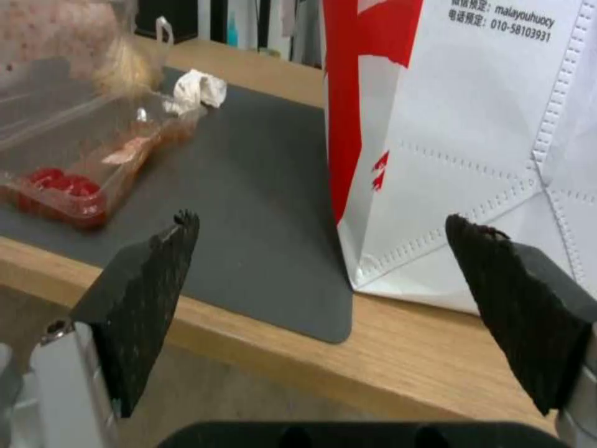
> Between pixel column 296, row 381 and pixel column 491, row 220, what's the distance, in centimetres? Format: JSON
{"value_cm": 16.1}
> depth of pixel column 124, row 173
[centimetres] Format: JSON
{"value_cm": 27.6}
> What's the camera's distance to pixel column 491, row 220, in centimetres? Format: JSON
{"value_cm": 21.1}
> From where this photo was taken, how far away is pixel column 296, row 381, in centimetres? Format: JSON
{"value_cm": 21.3}
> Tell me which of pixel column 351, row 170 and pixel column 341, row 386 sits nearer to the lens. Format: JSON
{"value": "pixel column 341, row 386"}
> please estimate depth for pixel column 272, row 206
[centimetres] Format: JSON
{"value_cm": 31.5}
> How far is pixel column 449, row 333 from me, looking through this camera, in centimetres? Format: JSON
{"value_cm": 23.9}
